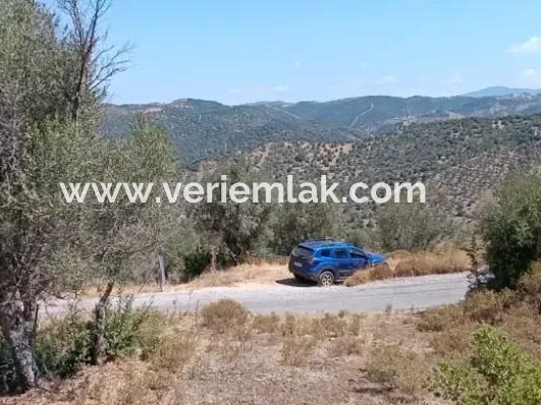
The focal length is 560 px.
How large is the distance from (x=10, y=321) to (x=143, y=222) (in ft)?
7.10

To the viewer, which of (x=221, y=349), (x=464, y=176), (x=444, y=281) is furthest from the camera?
(x=464, y=176)

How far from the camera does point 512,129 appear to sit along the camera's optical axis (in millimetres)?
73035

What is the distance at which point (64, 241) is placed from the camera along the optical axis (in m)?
6.79

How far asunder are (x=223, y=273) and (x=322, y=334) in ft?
36.6

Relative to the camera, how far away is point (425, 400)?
7522 millimetres

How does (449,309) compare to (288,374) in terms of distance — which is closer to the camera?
(288,374)

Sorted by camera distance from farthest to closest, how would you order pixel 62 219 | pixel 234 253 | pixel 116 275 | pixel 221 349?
1. pixel 234 253
2. pixel 221 349
3. pixel 116 275
4. pixel 62 219

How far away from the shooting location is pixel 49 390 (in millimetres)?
7833

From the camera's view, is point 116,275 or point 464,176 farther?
point 464,176

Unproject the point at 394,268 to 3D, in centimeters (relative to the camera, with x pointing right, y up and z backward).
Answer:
(437, -233, -2043)

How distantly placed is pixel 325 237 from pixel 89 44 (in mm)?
21812

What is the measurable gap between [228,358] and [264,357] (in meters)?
0.62

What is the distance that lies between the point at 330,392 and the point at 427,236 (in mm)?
26707

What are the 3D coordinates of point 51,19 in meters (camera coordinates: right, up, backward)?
(-3.00, 2.49, -7.48)

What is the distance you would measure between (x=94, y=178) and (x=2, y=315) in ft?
7.19

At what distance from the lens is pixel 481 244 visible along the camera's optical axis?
14.4 meters

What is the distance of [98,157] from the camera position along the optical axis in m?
7.11

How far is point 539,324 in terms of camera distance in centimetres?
1036

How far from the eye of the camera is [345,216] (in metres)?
33.9

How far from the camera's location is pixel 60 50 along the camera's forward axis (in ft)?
24.2

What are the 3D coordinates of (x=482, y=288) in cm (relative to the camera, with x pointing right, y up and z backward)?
(485, -198, -1336)
